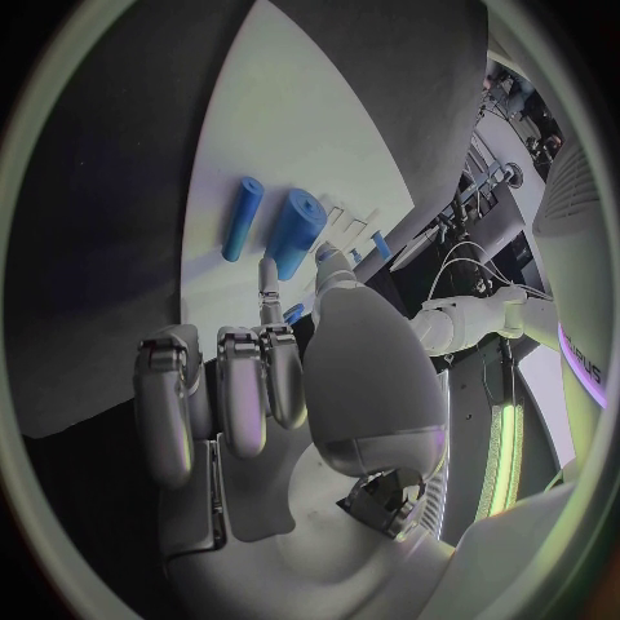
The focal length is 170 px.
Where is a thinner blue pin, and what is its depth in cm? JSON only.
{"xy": [243, 217], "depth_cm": 9.3}
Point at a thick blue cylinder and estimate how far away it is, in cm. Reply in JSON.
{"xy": [293, 231], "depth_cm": 11.7}
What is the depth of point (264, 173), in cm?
9.4
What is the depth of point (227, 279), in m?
0.157
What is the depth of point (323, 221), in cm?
11.8
